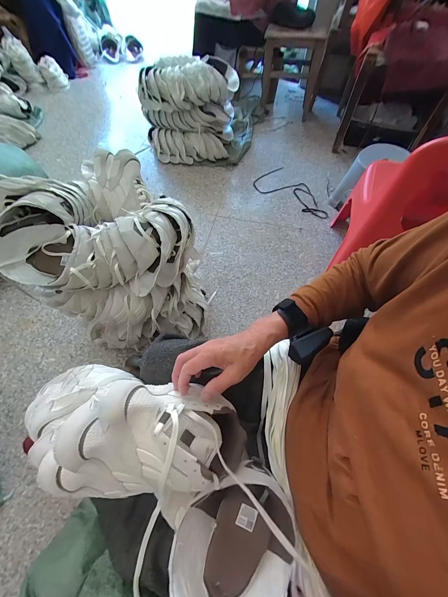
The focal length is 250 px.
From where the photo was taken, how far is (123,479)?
339mm

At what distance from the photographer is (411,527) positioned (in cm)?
21.1

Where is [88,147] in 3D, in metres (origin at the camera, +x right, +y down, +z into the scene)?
(-0.795, -0.888, 1.477)

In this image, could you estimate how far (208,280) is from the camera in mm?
1050

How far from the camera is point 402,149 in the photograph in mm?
1153

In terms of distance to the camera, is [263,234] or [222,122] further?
[222,122]

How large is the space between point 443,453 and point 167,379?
0.343 metres

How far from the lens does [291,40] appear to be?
4.634ft

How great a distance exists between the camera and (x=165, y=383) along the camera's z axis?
41.0cm

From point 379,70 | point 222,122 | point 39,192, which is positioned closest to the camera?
point 39,192

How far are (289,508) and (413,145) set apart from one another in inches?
62.30

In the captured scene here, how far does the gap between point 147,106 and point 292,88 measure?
1.107 metres

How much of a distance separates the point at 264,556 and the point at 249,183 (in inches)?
54.67

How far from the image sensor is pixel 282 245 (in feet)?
3.729

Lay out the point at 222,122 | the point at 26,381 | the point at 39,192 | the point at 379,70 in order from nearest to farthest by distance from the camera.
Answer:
the point at 39,192 < the point at 26,381 < the point at 379,70 < the point at 222,122

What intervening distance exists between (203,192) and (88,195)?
2.448 feet

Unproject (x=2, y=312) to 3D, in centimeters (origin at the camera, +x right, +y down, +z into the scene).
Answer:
(-86.5, 5.5, 98.0)

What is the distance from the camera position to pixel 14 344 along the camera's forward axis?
2.995 ft

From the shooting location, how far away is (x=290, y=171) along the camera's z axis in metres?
1.349

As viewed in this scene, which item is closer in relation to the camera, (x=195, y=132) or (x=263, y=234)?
(x=263, y=234)

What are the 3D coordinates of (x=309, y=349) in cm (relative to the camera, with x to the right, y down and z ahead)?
(12.3, 7.3, 36.2)

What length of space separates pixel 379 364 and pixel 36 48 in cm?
291.9
